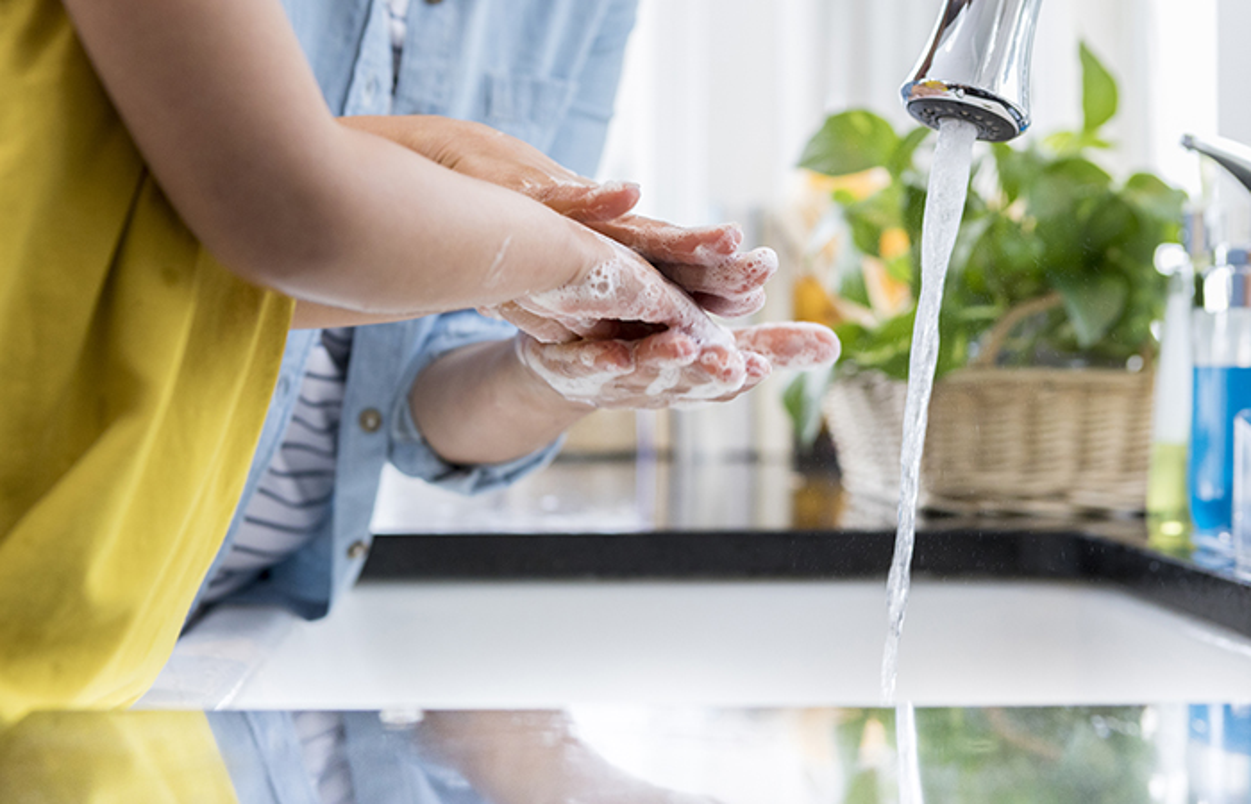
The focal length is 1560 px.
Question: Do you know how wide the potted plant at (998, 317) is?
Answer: From the image, the width of the potted plant at (998, 317) is estimated at 27.5 cm.

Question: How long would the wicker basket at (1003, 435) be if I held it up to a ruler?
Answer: End to end, the wicker basket at (1003, 435) spans about 23.3 cm.

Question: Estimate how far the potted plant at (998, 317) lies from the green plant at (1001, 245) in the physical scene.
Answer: The vector from the green plant at (1001, 245) to the potted plant at (998, 317) has a length of 5.4 cm.

